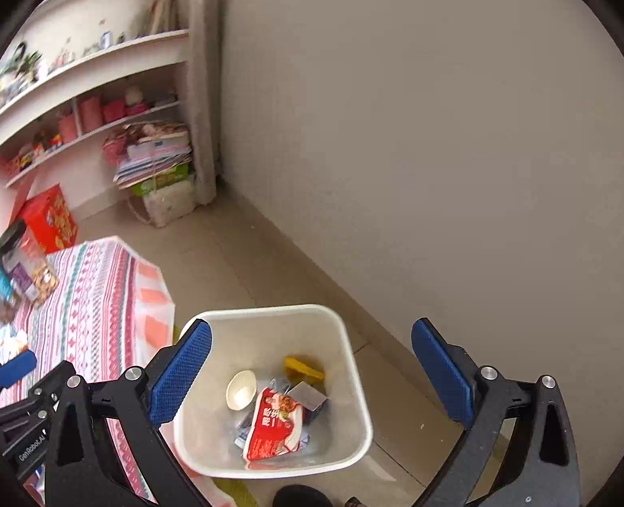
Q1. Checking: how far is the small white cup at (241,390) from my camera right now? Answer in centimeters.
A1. Along the camera's viewing axis, the small white cup at (241,390) is 40.6 cm out.

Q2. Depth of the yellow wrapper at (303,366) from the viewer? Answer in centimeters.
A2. The range from the camera to the yellow wrapper at (303,366) is 40.7 cm.

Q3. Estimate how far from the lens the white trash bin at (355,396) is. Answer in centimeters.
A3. The distance from the camera to the white trash bin at (355,396) is 24.9 cm.

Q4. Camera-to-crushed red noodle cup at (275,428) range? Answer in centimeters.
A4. The crushed red noodle cup at (275,428) lies at roughly 33.4 cm from the camera.

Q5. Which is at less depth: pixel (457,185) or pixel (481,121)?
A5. Comparing how far pixel (457,185) and pixel (481,121) are from the camera, the nearer is pixel (481,121).

